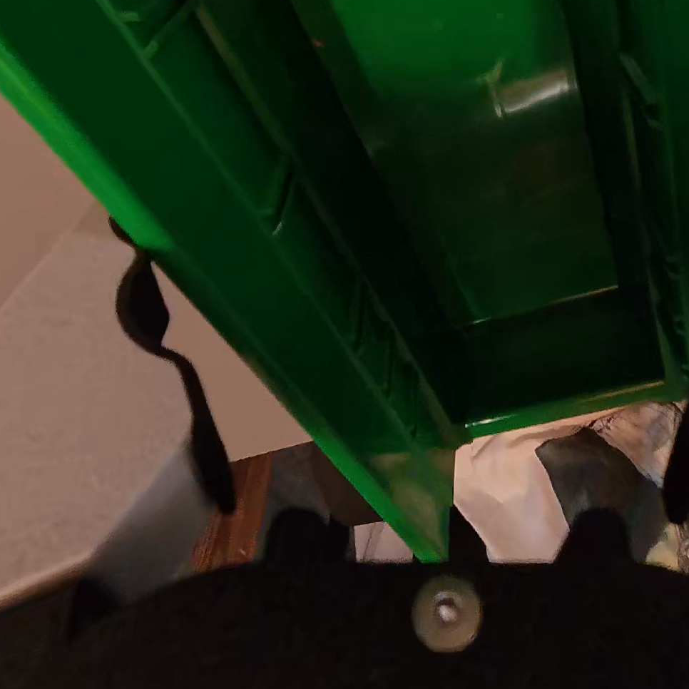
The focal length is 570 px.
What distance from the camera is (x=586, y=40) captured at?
0.458 feet

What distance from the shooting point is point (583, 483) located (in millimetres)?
551

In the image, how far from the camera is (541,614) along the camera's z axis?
0.176 ft

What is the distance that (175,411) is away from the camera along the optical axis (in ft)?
0.264

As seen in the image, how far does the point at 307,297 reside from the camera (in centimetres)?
15.2

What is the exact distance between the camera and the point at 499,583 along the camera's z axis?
56mm

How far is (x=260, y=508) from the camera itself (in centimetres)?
119.3

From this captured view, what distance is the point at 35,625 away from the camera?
0.066m
